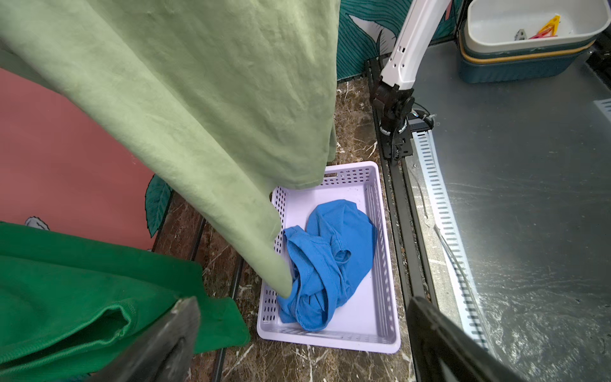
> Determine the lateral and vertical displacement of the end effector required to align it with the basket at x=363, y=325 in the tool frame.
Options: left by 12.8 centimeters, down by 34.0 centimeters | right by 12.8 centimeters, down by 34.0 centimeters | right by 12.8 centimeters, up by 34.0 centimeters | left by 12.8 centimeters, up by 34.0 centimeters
right by 12.8 centimeters, down by 34.0 centimeters
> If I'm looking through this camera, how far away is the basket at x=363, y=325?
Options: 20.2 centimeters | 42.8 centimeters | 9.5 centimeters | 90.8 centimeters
42.8 centimeters
